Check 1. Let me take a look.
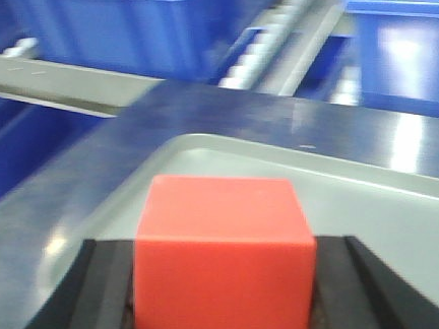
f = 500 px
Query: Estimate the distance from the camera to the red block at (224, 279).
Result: Approximately 9.8cm.
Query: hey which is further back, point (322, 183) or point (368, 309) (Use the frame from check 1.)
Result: Point (322, 183).
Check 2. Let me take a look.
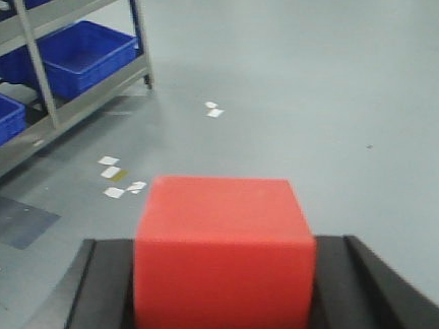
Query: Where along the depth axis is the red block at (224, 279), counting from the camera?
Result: Approximately 10.3cm.
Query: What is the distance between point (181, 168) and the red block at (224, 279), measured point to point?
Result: Approximately 176.7cm.
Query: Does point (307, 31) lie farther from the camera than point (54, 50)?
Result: Yes.
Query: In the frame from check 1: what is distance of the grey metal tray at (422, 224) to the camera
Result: Approximately 42.7cm.
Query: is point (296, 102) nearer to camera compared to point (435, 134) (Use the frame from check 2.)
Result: No.
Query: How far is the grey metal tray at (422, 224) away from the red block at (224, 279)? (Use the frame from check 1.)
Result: Approximately 37.1cm.
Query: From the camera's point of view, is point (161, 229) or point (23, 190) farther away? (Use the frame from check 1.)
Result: Point (23, 190).
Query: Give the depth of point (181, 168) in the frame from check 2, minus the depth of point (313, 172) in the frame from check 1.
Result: 136.9cm.
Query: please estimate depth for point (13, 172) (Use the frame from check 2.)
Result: Approximately 194.1cm.
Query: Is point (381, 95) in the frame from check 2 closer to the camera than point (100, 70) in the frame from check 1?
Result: No.
